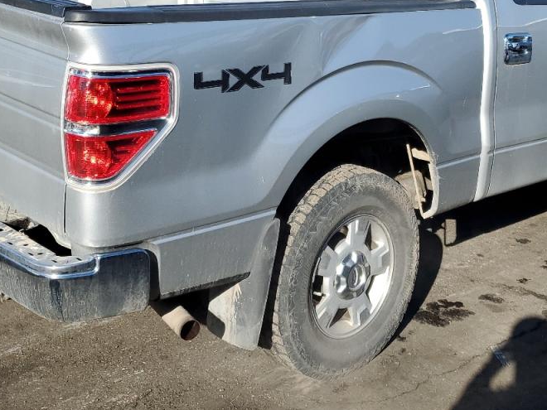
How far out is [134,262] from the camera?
9.10 feet

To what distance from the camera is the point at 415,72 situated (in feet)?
11.6

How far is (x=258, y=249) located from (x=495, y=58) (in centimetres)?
158

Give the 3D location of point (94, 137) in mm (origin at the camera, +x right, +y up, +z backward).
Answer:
(-543, 206, -2603)

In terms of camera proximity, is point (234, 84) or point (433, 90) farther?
point (433, 90)

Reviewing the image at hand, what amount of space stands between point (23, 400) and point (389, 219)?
165cm

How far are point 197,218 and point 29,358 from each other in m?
1.39

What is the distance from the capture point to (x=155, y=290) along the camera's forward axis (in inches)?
114

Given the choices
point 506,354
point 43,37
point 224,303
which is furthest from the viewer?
point 506,354

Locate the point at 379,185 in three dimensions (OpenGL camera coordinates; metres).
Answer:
(0.45, 0.08, -3.53)

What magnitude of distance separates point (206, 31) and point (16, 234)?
0.96 metres

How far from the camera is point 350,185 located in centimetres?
339

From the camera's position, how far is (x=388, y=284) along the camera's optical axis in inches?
148

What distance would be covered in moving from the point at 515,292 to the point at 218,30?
8.39 feet

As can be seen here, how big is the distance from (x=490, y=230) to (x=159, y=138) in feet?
11.1

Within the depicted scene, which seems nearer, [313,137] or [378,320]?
[313,137]

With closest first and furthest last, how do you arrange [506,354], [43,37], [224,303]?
1. [43,37]
2. [224,303]
3. [506,354]

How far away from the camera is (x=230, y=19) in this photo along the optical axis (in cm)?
281

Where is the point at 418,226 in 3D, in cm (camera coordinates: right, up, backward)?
(65, -10, -378)

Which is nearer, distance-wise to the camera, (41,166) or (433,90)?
(41,166)

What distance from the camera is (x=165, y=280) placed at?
2.89 metres

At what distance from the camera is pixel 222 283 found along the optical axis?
3094 millimetres

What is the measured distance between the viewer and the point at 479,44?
12.5ft
